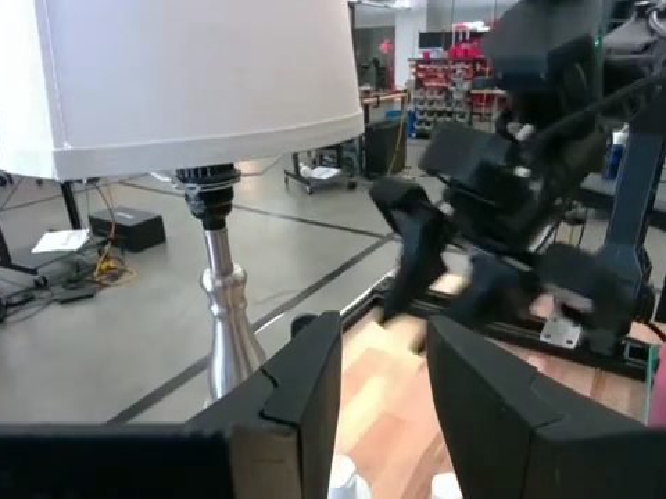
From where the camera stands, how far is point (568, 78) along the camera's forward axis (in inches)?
9.73

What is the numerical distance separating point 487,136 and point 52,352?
96.03 inches

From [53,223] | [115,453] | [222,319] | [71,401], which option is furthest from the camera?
[53,223]

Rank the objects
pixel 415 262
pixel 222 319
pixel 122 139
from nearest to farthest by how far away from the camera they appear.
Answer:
pixel 122 139
pixel 415 262
pixel 222 319

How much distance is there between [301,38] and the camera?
25.9 centimetres

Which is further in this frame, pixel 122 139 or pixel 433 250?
pixel 433 250

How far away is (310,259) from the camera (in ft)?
9.888

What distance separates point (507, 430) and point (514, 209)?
22.3 cm

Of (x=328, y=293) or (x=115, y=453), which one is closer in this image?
(x=115, y=453)

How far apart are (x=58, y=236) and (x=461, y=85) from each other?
490.4cm

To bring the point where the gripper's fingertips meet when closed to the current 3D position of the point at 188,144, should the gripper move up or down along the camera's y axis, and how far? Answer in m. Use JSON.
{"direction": "up", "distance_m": 0.075}

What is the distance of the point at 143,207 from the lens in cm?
408.4

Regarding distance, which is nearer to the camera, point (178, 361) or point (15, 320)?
point (178, 361)

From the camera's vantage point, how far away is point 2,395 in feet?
6.185

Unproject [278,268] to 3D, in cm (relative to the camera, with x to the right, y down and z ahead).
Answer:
(-35.3, 12.2, 292.1)

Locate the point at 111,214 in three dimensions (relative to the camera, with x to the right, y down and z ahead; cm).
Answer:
(-163.0, -26.0, 334.0)

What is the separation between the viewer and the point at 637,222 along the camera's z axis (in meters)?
0.536

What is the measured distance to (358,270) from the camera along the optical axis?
2.827 metres

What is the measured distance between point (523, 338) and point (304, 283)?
81.80 inches

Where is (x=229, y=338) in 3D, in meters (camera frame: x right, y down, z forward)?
(-0.092, 0.080, 0.404)

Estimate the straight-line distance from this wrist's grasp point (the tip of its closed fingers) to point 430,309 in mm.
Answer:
673

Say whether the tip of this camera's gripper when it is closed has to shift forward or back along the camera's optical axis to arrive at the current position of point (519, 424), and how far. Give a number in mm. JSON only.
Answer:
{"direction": "back", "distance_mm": 48}

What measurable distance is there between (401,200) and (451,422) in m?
0.255

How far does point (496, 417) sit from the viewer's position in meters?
0.069

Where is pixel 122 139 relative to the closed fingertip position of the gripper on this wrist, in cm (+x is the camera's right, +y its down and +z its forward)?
(-11.9, -7.6, 12.0)

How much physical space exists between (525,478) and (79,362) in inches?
93.99

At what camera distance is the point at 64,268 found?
2942 mm
